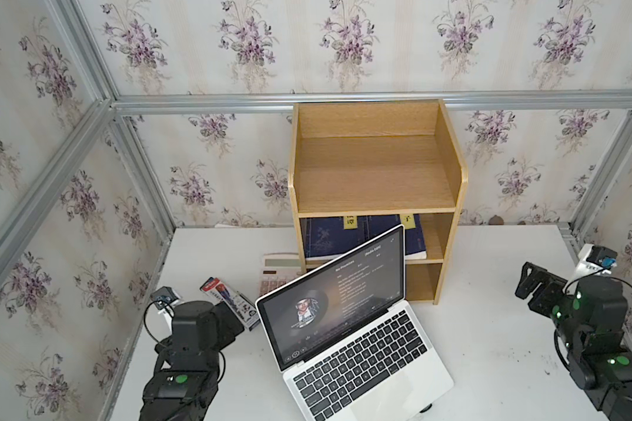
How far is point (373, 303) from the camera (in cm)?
86.9
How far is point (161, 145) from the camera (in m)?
1.076
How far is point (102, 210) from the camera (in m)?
0.965
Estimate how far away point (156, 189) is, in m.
1.143
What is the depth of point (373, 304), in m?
0.869
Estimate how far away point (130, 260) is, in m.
1.088
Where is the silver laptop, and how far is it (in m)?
(344, 336), 0.864 m
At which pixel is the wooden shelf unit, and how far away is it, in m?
(403, 160), 0.915 m
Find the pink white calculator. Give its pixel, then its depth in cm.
(276, 269), 109.8 cm
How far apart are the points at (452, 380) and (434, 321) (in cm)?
15.8
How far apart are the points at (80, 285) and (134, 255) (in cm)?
22.7
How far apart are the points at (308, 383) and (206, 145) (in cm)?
65.3
